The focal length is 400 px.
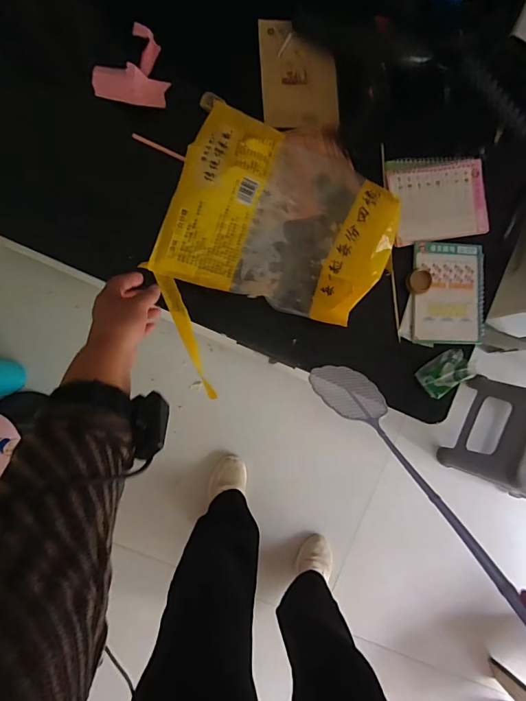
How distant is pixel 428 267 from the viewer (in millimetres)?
695

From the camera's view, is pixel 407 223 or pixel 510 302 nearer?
pixel 407 223

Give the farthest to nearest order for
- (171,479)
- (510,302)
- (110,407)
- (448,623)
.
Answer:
1. (448,623)
2. (171,479)
3. (510,302)
4. (110,407)

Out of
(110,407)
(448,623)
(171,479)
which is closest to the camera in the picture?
(110,407)

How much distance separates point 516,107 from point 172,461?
42.33 inches

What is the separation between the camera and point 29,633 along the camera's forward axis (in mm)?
209

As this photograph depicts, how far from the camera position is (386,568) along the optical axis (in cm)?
132.6

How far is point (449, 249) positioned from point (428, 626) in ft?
3.90

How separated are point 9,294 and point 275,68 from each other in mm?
767

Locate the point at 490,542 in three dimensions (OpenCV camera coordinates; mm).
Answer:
(801, 678, 1423)

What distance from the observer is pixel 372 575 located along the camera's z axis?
4.398 ft

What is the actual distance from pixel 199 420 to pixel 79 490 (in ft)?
2.66

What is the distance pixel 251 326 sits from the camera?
2.540 feet

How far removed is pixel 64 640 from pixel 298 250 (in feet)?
1.91

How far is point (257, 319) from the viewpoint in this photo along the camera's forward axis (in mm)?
769

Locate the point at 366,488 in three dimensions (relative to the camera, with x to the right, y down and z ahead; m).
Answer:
(0.289, 0.385, 1.129)

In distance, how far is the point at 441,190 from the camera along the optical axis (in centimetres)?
69.7

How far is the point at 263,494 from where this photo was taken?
110.7cm

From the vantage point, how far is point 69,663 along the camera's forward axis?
216 mm

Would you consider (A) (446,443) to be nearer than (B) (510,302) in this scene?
No

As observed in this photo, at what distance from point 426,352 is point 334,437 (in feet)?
1.62

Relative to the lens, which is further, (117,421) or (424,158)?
(424,158)

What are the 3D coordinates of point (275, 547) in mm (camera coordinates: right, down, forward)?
(32, 529, 1086)
